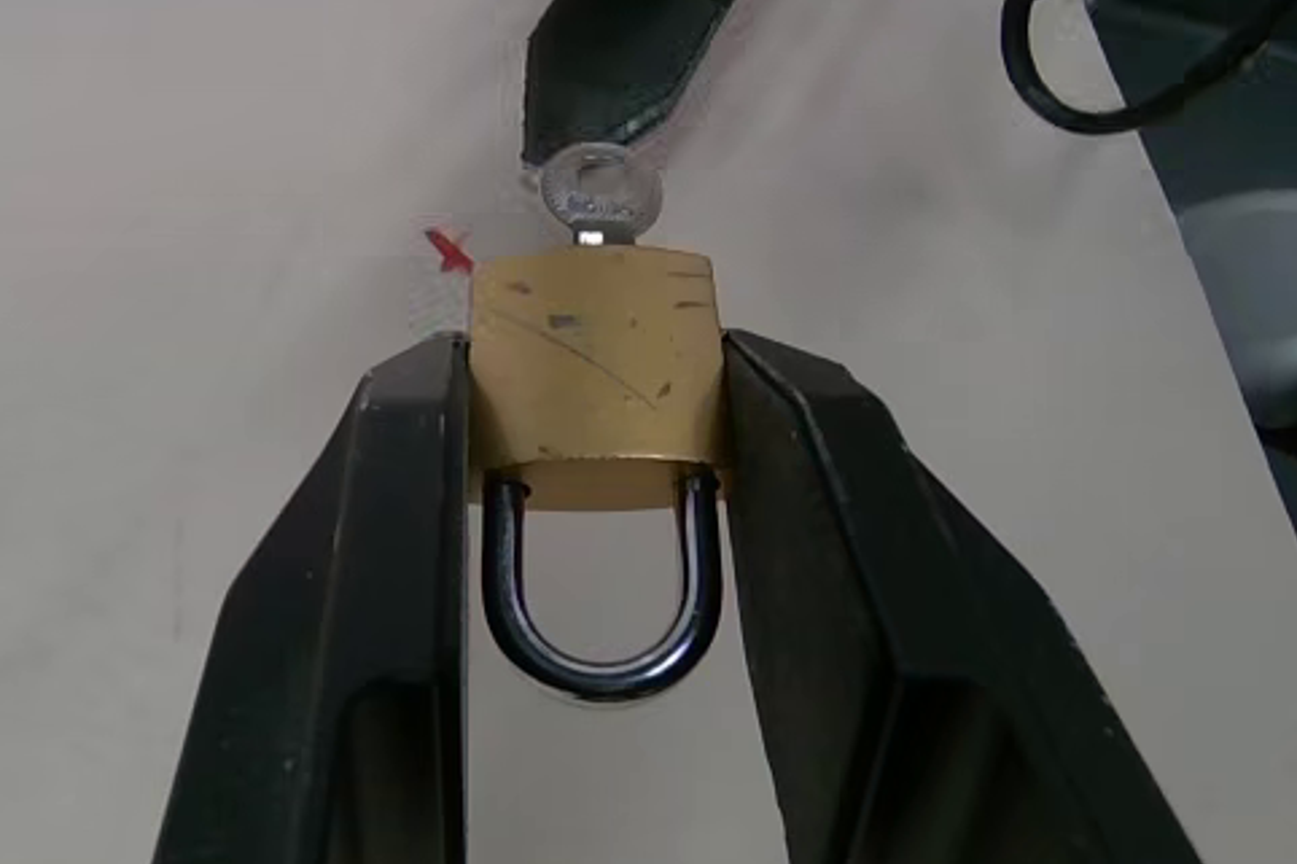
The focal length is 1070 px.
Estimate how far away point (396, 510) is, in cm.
7.1
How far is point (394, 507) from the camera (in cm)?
7.1
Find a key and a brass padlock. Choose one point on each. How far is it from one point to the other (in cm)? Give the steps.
Key: at (587, 192), depth ≈ 11.9 cm
Brass padlock: at (593, 370), depth ≈ 9.5 cm
Gap across the image ≈ 1.8 cm
Depth gap = 11.9 − 9.5 = 2.4 cm
Distance = √(gap across the image² + depth gap²) = √(1.8² + 2.4²) = 3.0 cm
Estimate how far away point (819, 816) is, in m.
0.071
